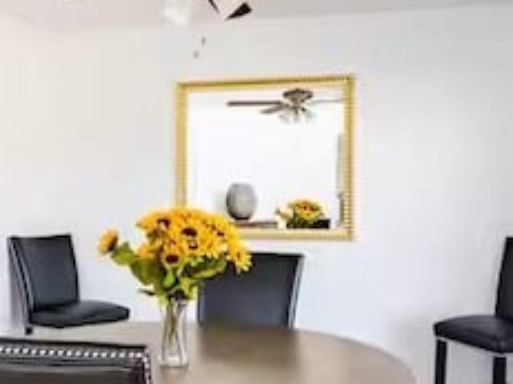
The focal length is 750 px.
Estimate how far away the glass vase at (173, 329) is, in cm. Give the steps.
Endpoints: (173, 298), (173, 367)
Actual span ≈ 20.5 cm
Span in pixels = 367 − 298 = 69 px
Distance = focal length × actual span / span in pixels = 750 × 20.5 / 69 = 222.8 cm
